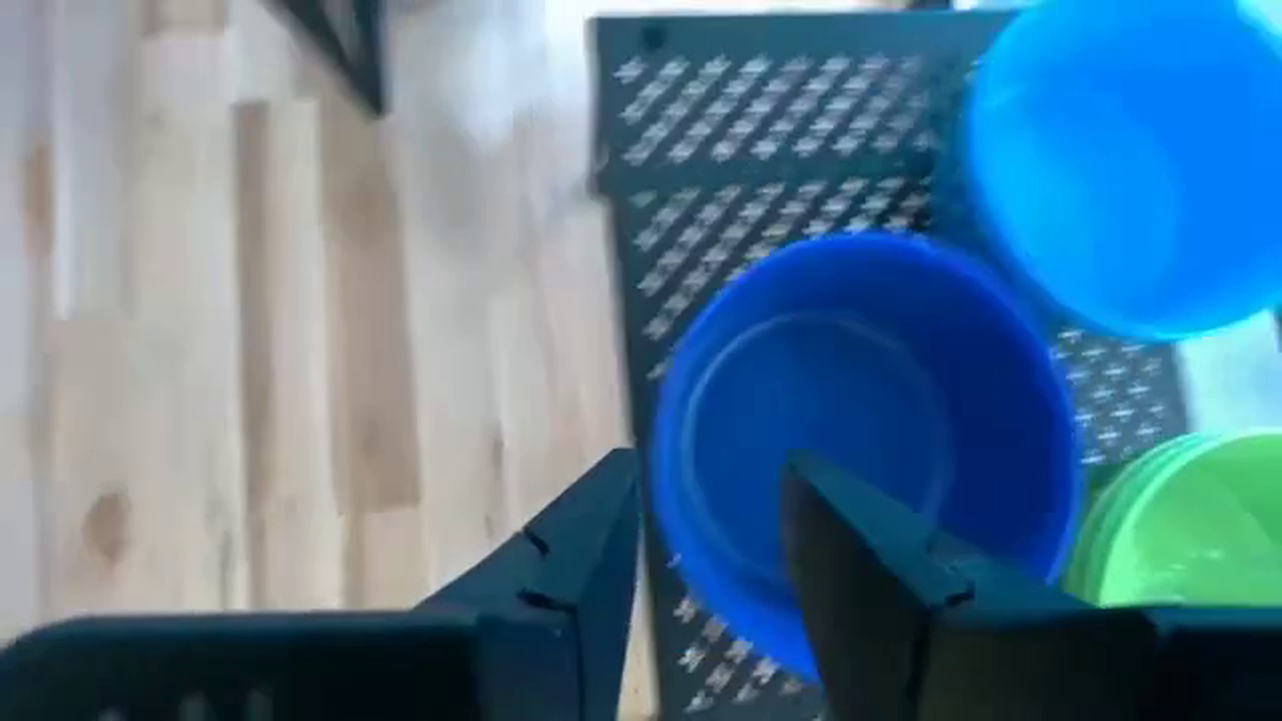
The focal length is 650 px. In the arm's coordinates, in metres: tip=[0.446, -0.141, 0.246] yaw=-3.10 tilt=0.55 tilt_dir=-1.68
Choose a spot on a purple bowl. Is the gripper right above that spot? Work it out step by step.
Purple bowl: pixel (862, 419)
Spot straight below the gripper: (625, 480)
Gap right in the image ≈ 0.073 m
Gap up in the image ≈ 0.020 m
Image right, in the arm's axes = (cos(yaw), sin(yaw)) = (cos(-3.10), sin(-3.10)) = (-0.999, -0.042)
Image up, in the arm's axes = (-sin(yaw), cos(yaw)) = (0.042, -0.999)
Move = gap right × image right + gap up × image up = 0.073 × (-0.999, -0.042) + 0.020 × (0.042, -0.999) = (-0.072, -0.023) m
Goal = tip + move = (0.446, -0.141) + (-0.072, -0.023) = (0.374, -0.164) m
Distance to move = √((-0.072)² + (-0.023)²) = 0.076 m
Lined up (within 0.02 m)? 0.076 ≥ 0.02, so no
